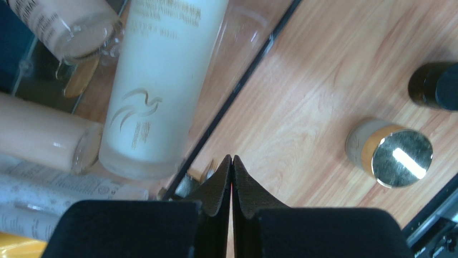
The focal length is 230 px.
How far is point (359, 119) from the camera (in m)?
0.240
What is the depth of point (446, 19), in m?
0.218
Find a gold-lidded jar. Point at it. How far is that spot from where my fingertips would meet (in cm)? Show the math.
Where the fingertips would meet: pixel (231, 161), depth: about 14.9 cm
Gold-lidded jar: pixel (395, 156), depth: about 20.1 cm
Ahead = object depth - fingertip depth = 20.1 - 14.9 = 5.2 cm
Right of the fingertips: about 14.3 cm
Down from the fingertips: about 0.3 cm
Distance = sqrt(ahead^2 + right^2 + down^2) = sqrt(5.2^2 + 14.3^2 + 0.3^2) = 15.2 cm
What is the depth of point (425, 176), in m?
0.257
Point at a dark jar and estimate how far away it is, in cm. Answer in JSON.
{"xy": [435, 86], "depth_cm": 20.3}
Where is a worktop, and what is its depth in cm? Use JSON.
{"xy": [322, 70], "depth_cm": 22.7}
